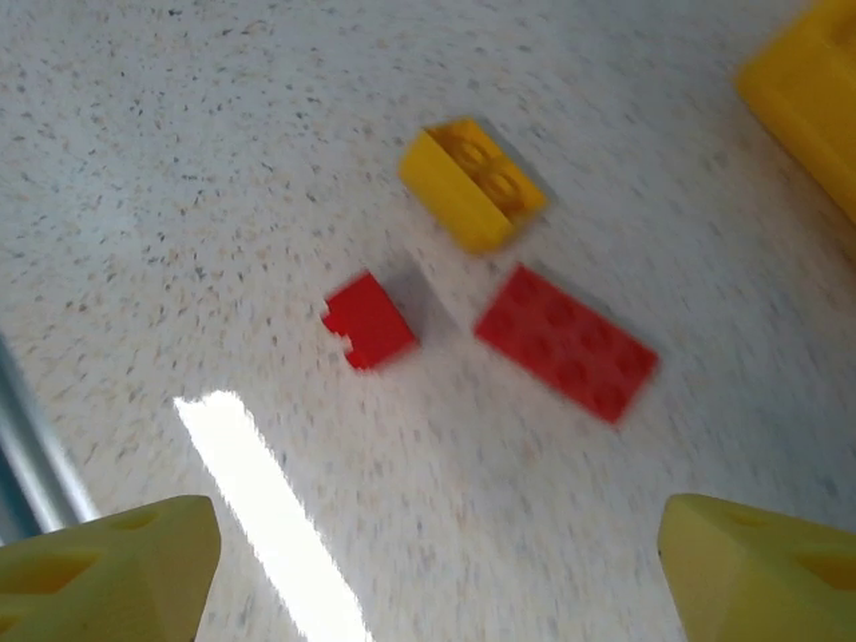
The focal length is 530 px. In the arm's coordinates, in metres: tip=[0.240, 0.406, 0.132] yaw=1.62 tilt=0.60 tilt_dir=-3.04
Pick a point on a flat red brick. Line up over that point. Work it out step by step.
Flat red brick: pixel (565, 341)
Spot straight below the gripper: (447, 454)
Offset right in the image: about 0.044 m
Offset up in the image: about 0.043 m
Image right, in the arm's axes = (cos(yaw), sin(yaw)) = (cos(1.62), sin(1.62)) = (-0.049, 0.999)
Image up, in the arm's axes = (-sin(yaw), cos(yaw)) = (-0.999, -0.049)
Move = offset right * image right + offset up * image up = 0.044 * (-0.049, 0.999) + 0.043 * (-0.999, -0.049) = (-0.045, 0.042) m
New position = tip + move = (0.240, 0.406) + (-0.045, 0.042) = (0.195, 0.448) m
Length of the move = sqrt((-0.045)^2 + 0.042^2) = 0.062 m
Lined up already (within 0.02 m)? 0.062 >= 0.02, so no
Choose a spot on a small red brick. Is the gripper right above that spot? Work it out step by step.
Small red brick: pixel (368, 321)
Spot straight below the gripper: (447, 454)
Offset right in the image: about -0.027 m
Offset up in the image: about 0.049 m
Image right, in the arm's axes = (cos(yaw), sin(yaw)) = (cos(1.62), sin(1.62)) = (-0.049, 0.999)
Image up, in the arm's axes = (-sin(yaw), cos(yaw)) = (-0.999, -0.049)
Move = offset right * image right + offset up * image up = -0.027 * (-0.049, 0.999) + 0.049 * (-0.999, -0.049) = (-0.048, -0.029) m
New position = tip + move = (0.240, 0.406) + (-0.048, -0.029) = (0.192, 0.377) m
Length of the move = sqrt((-0.048)^2 + (-0.029)^2) = 0.056 m
Lined up (within 0.02 m)? 0.056 >= 0.02, so no
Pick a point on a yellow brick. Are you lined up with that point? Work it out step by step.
Yellow brick: pixel (471, 181)
Spot straight below the gripper: (447, 454)
Offset right in the image: about 0.010 m
Offset up in the image: about 0.097 m
Image right, in the arm's axes = (cos(yaw), sin(yaw)) = (cos(1.62), sin(1.62)) = (-0.049, 0.999)
Image up, in the arm's axes = (-sin(yaw), cos(yaw)) = (-0.999, -0.049)
Move = offset right * image right + offset up * image up = 0.010 * (-0.049, 0.999) + 0.097 * (-0.999, -0.049) = (-0.097, 0.005) m
New position = tip + move = (0.240, 0.406) + (-0.097, 0.005) = (0.143, 0.411) m
Length of the move = sqrt((-0.097)^2 + 0.005^2) = 0.097 m
Lined up (within 0.02 m)? 0.097 >= 0.02, so no
